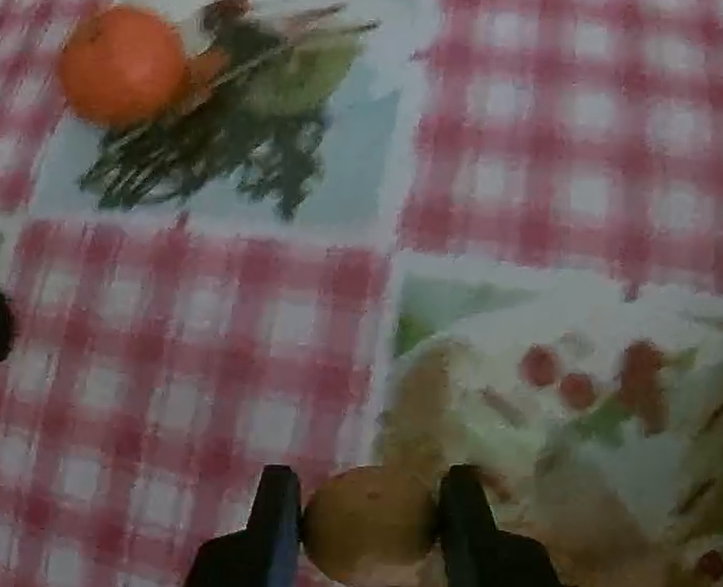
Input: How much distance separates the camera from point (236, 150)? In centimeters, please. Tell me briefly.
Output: The camera is separated from point (236, 150) by 18.3 centimeters.
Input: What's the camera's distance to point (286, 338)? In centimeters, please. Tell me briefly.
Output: Measured from the camera, point (286, 338) is 16.3 centimeters away.
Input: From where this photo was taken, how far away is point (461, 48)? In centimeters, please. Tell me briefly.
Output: The camera sees point (461, 48) at a depth of 18.0 centimeters.
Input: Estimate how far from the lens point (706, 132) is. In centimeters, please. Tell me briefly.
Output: From where the picture was taken, point (706, 132) is about 16.0 centimeters away.
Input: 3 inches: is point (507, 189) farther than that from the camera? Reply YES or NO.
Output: YES.
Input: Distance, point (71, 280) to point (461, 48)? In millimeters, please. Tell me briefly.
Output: The vector from point (71, 280) to point (461, 48) has a length of 135 millimeters.
